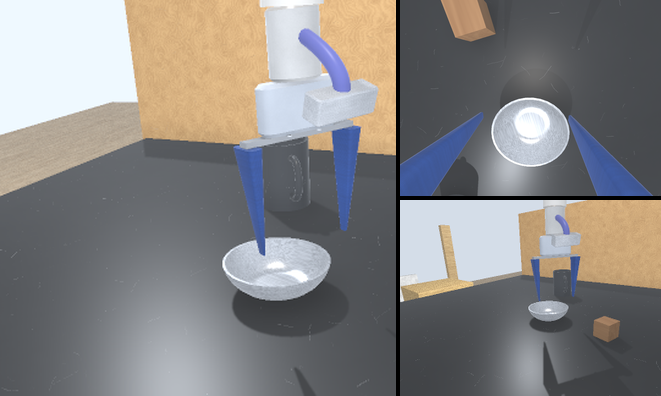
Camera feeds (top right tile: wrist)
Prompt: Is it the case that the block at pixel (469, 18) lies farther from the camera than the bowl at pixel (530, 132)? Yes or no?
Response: no

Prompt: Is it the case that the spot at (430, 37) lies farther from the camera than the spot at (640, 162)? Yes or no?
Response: no

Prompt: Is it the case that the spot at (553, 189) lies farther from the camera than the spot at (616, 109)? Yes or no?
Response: yes

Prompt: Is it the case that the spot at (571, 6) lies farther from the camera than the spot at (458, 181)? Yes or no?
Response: no

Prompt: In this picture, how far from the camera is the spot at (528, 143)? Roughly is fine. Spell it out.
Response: two hundred forty-two millimetres

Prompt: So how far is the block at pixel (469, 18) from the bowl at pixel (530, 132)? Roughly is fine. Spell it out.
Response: one hundred ninety millimetres

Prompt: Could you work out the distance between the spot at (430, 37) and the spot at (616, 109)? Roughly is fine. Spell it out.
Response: three hundred twenty millimetres

